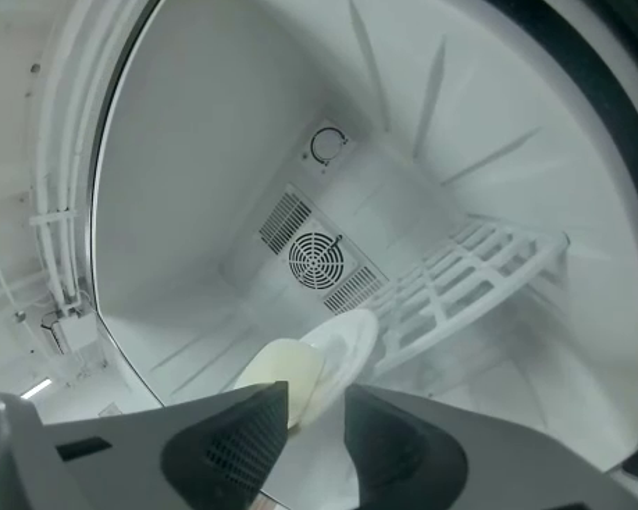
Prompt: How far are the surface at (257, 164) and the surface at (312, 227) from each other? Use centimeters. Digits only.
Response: 10.6

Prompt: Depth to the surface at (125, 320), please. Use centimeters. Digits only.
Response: 21.0

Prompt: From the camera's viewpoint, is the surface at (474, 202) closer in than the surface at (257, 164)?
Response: Yes.

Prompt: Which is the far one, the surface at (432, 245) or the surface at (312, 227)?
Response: surface at (312, 227)

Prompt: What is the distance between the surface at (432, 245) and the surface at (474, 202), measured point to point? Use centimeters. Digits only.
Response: 9.0

